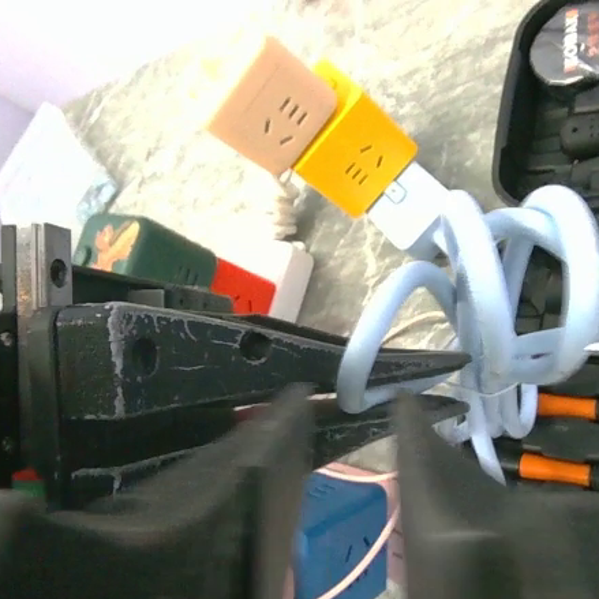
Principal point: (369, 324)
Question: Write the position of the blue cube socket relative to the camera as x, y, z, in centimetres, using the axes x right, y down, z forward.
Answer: -1.2, 8.5, 27.8

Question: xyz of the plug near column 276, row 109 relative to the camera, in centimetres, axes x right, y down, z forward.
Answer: -4.8, -11.1, 30.6

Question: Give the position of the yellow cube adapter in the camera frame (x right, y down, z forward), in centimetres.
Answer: -0.5, -10.0, 34.0

